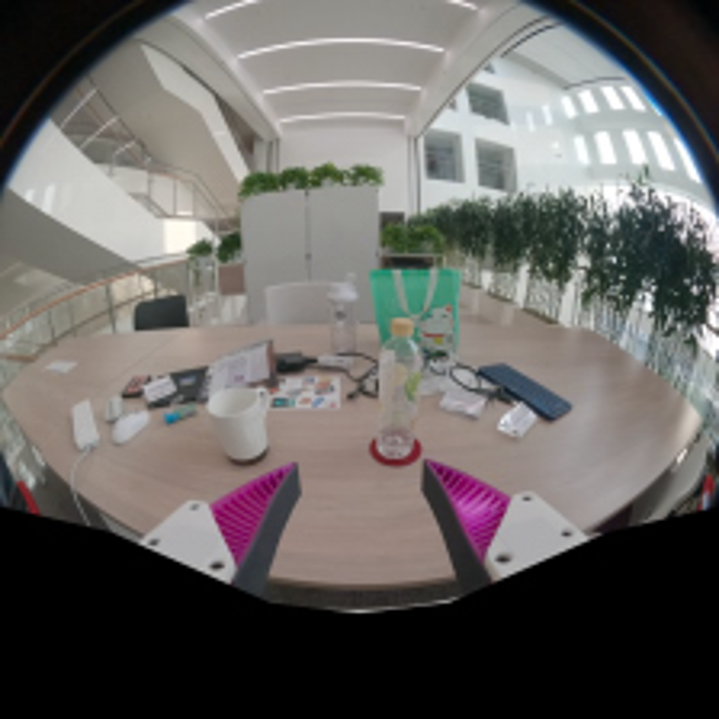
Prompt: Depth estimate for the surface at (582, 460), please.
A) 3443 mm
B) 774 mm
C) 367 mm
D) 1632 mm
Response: C

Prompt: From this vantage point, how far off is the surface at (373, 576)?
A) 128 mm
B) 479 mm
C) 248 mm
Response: C

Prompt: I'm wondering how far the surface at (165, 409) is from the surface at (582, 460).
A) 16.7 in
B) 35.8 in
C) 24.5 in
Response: B

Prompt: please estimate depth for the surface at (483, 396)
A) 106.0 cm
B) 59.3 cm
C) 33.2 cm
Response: B

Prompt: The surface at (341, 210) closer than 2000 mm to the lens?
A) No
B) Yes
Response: A

